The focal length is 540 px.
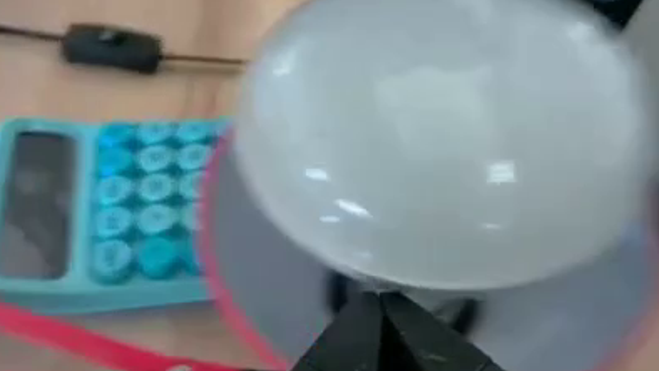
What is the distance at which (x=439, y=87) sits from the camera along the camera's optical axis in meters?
0.117

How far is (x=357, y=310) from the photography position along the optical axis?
0.307 ft

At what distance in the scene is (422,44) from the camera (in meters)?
0.123

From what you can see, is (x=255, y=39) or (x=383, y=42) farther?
(x=255, y=39)

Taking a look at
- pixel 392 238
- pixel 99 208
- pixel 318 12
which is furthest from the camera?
pixel 99 208

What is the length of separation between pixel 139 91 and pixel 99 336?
184mm

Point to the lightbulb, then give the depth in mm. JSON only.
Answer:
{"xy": [447, 126], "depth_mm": 113}

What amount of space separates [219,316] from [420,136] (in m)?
0.177

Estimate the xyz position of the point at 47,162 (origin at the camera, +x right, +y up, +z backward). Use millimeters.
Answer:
(-142, 11, -274)

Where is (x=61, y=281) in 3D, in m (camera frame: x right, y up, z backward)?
(-0.117, -0.042, -0.233)

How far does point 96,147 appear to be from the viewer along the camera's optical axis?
283 millimetres

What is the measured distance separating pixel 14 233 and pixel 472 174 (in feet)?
0.721

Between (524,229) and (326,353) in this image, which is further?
(524,229)

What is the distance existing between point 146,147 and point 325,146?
0.656 feet

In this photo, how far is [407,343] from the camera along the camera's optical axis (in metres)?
0.080

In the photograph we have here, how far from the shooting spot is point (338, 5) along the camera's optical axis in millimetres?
130

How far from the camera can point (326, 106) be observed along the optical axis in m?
0.115

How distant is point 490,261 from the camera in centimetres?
10.6
